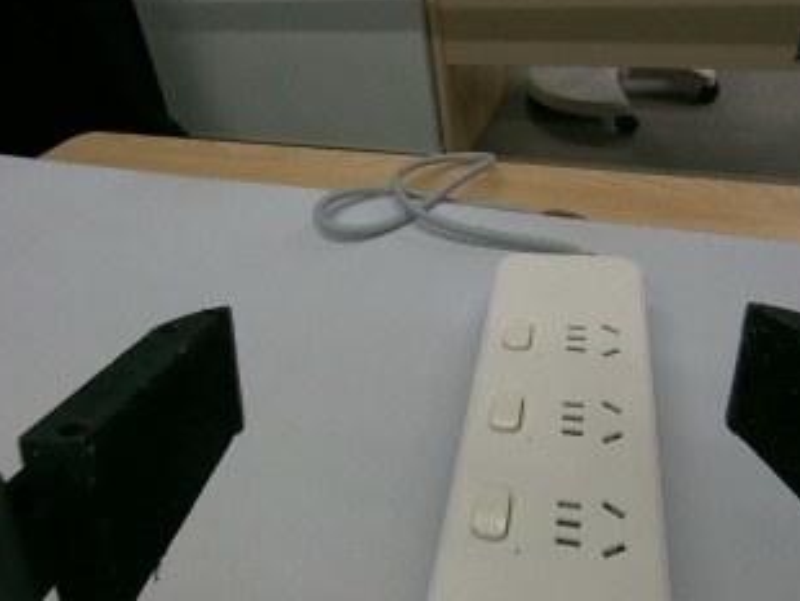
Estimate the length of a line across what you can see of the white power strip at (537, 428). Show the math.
True size ≈ 6.9 cm
Opposite edges: (465, 428), (654, 428)
Size in pixels = 654 − 465 = 189 px
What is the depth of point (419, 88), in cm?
145.8
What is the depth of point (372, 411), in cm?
25.9
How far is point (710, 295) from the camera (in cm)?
29.2
